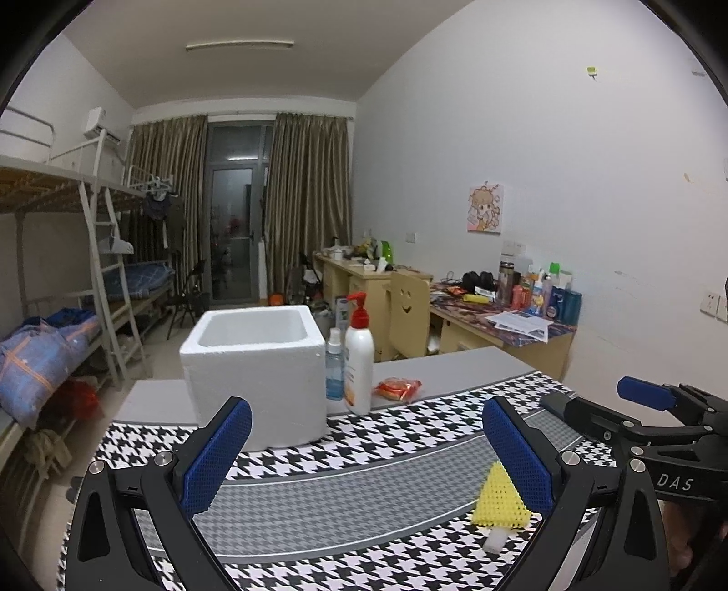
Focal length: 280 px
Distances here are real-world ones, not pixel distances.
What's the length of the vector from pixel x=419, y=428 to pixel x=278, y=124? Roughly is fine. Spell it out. four thousand forty-two millimetres
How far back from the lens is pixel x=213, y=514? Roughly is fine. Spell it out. two hundred twenty-two millimetres
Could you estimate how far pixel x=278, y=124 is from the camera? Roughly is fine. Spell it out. three thousand thirty-five millimetres
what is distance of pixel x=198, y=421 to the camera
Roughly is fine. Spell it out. two hundred ninety-eight millimetres
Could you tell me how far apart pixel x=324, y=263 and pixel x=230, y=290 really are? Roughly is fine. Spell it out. one thousand five hundred seventy-seven millimetres
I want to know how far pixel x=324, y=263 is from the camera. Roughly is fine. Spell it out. three thousand one hundred twelve millimetres
